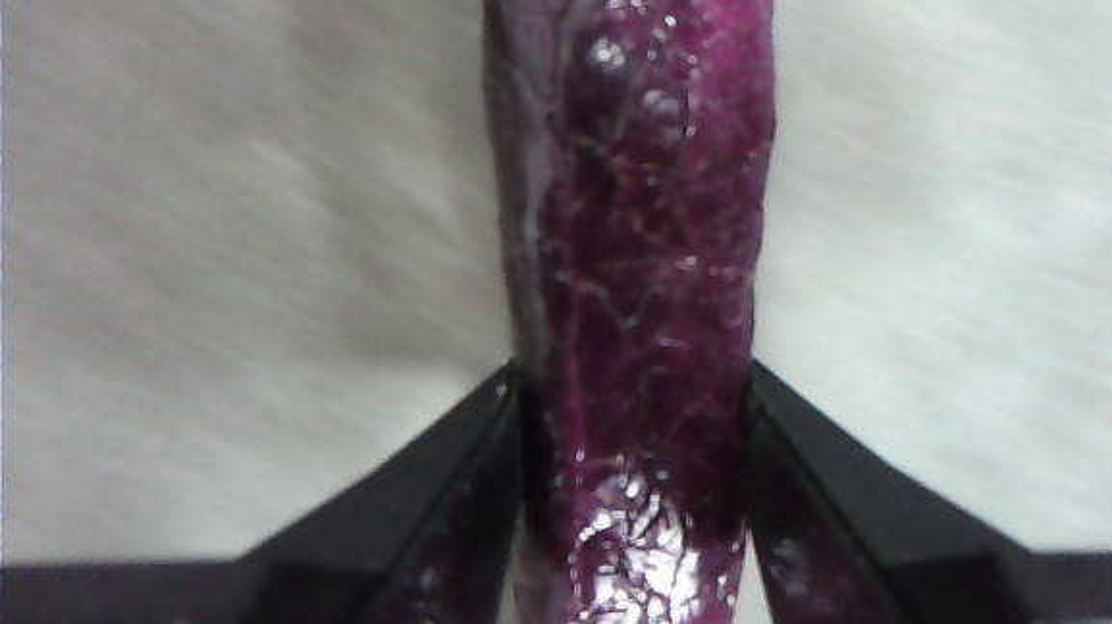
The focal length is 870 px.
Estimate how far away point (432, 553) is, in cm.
8.6
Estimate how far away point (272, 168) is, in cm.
14.3
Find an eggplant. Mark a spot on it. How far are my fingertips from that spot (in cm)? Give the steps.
Where the fingertips would meet: pixel (630, 389), depth ≈ 13.3 cm
Eggplant: pixel (627, 176), depth ≈ 10.4 cm
Ahead = object depth - fingertip depth = 10.4 - 13.3 = -2.9 cm
Right of the fingertips ≈ 0.0 cm
Down from the fingertips ≈ -3.1 cm
Distance = √(ahead² + right² + down²) = √((-2.9)² + 0.0² + (-3.1)²) = 4.2 cm
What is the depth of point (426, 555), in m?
0.085
